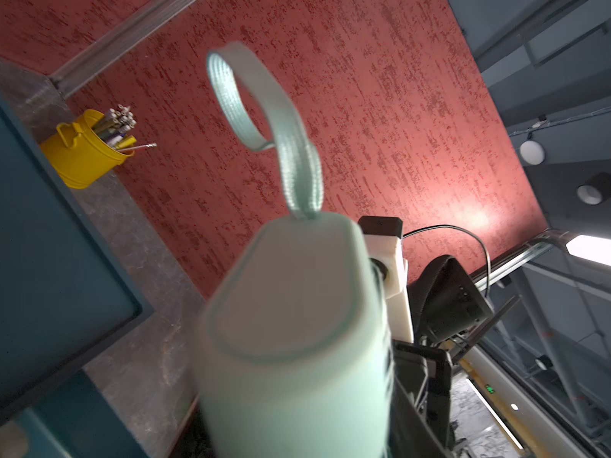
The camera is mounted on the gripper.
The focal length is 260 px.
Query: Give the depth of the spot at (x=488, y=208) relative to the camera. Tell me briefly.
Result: 28.1 inches.
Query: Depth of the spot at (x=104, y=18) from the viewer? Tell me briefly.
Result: 24.4 inches.
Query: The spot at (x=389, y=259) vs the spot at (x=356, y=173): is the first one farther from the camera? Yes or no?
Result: No.
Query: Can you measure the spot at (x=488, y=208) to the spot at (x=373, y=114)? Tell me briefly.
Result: Just about 16.7 inches.
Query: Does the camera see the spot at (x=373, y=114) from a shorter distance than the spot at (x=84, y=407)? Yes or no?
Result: No.
